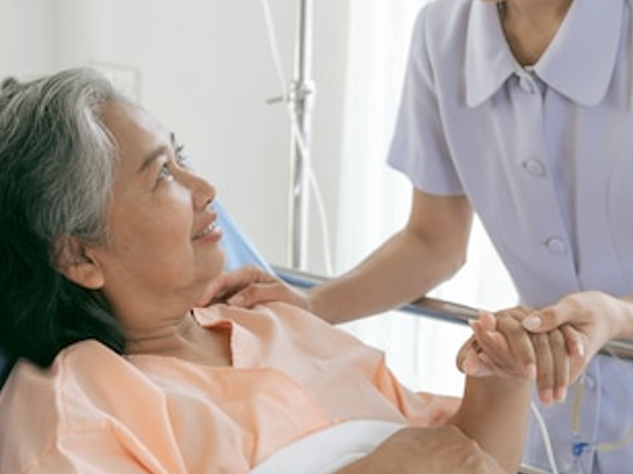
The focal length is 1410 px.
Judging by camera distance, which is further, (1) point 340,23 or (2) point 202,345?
(1) point 340,23

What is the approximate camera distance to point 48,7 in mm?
3783

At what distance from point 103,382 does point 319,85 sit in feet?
5.76

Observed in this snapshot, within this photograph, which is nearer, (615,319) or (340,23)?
(615,319)

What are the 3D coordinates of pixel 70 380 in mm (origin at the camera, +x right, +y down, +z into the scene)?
(-279, 163, 1616)

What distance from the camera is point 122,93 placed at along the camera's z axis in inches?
69.5

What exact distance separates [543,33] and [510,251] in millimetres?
312

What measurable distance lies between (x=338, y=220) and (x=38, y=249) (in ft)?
5.18

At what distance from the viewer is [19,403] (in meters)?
1.62

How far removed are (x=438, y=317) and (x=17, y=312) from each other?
2.02ft

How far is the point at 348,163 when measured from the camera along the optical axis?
3.16 m

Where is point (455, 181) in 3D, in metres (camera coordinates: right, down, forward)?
(0.20, -0.08, 2.07)

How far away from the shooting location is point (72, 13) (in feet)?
12.3

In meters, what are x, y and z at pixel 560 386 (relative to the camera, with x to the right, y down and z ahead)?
(0.26, 0.16, 1.52)

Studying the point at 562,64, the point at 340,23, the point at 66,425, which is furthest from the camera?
the point at 340,23

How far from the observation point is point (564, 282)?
193 cm

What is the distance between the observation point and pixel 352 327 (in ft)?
10.5

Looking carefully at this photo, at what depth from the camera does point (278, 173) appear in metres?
3.41

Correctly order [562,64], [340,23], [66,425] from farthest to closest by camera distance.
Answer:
[340,23] → [562,64] → [66,425]

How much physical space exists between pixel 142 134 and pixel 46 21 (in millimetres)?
2175

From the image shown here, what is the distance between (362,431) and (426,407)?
220 millimetres

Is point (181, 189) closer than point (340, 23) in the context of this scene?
Yes

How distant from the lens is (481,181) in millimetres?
1971
